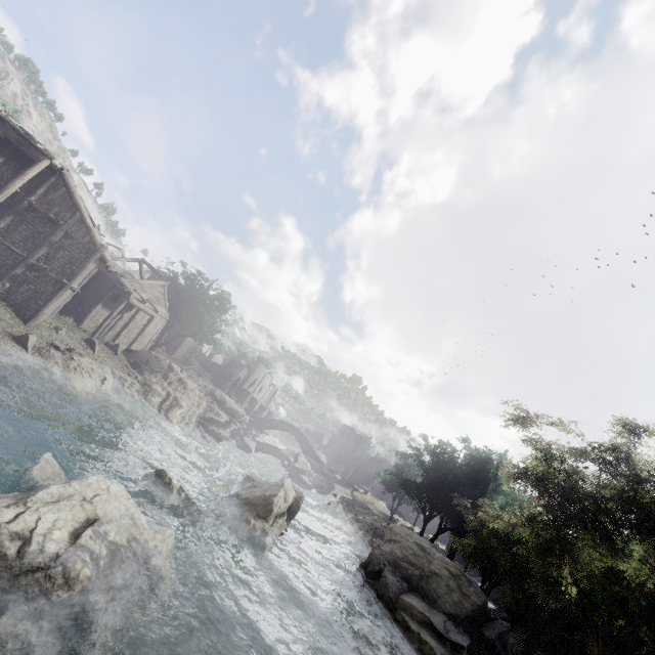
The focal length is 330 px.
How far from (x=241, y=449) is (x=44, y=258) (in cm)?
2802

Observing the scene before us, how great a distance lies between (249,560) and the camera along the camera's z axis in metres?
15.8

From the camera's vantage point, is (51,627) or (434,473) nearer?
(51,627)

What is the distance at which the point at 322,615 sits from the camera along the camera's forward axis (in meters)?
14.7

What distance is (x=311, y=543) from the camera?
22.9 meters

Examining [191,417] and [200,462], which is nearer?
[200,462]

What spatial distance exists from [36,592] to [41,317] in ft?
66.9

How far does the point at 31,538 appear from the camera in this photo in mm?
7121

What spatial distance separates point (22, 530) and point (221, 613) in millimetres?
7474

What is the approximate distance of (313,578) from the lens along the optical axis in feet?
58.6

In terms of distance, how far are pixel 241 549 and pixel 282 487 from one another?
12.0ft

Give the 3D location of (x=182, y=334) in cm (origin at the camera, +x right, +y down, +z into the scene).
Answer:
(-1961, 90, 4434)

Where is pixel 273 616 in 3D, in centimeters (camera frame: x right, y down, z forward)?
(-214, 1150, 1302)

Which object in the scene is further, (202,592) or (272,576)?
(272,576)

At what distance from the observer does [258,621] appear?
12156 millimetres

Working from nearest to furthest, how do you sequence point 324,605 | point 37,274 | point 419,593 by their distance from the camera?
1. point 324,605
2. point 419,593
3. point 37,274

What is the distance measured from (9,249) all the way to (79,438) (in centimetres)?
1374

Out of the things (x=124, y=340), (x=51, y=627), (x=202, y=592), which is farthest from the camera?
(x=124, y=340)

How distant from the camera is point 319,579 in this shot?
17984mm

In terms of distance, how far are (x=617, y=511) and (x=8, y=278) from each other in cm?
3407

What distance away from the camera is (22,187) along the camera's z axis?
21.0 meters

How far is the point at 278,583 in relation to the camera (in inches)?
618

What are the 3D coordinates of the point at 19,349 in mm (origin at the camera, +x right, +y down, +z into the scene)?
(-17549, 1256, 18688)
